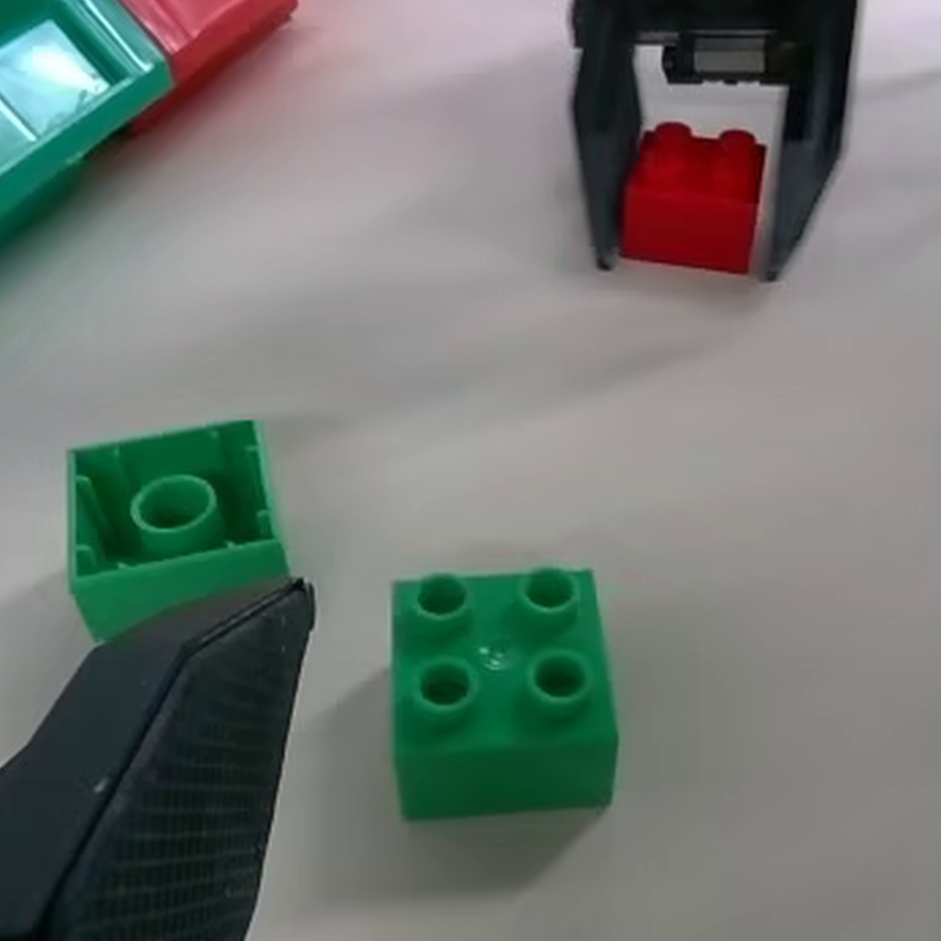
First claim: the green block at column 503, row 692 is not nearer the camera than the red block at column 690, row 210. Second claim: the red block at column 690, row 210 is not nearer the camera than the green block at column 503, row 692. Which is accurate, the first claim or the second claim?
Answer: The second claim
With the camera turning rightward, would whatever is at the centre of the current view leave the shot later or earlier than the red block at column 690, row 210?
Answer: Earlier
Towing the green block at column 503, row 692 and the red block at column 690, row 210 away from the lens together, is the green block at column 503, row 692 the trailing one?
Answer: Yes
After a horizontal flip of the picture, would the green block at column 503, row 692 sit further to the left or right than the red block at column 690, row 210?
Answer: Right
